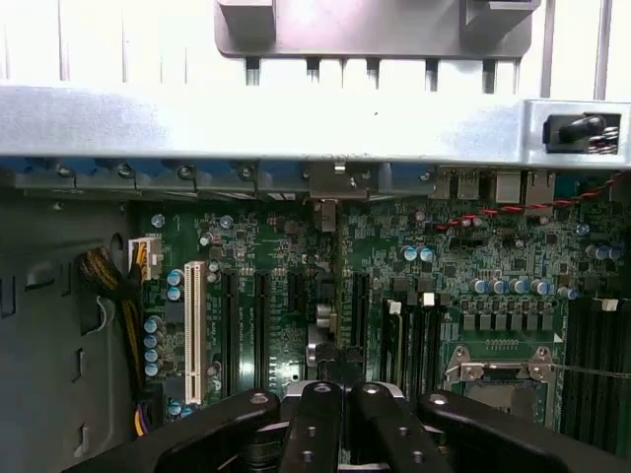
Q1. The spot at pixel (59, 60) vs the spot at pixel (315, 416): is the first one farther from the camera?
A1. Yes.

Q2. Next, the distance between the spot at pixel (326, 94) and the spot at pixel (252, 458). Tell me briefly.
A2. Close to 9.0 centimeters.

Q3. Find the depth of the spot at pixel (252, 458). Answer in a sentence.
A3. That's 9.4 centimeters.

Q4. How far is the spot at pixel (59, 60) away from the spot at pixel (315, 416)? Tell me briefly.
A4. 27.5 centimeters

